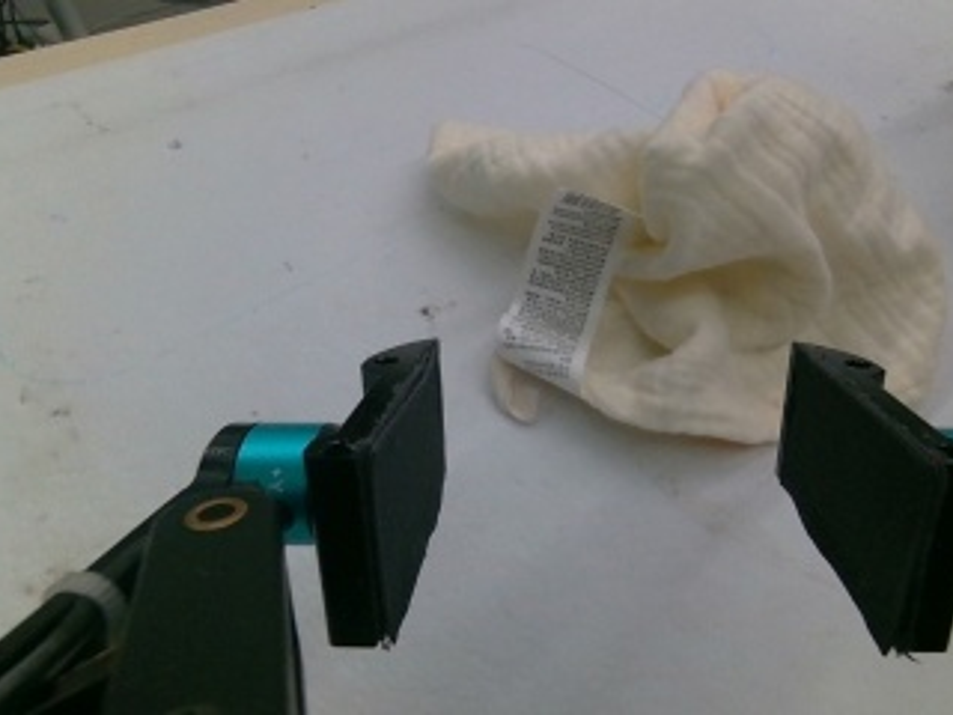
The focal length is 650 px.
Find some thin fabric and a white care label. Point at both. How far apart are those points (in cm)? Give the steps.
Thin fabric: pixel (781, 254), depth ≈ 19.1 cm
White care label: pixel (585, 227), depth ≈ 19.9 cm
Difference in the image plane ≈ 5.8 cm
Depth difference = 19.9 - 19.1 = 0.8 cm
Total distance = √(difference in the image plane² + depth difference²) = √(5.8² + 0.8²) = 5.9 cm
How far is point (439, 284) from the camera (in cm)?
24.0
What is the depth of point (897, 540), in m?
0.074
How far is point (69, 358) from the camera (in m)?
0.207
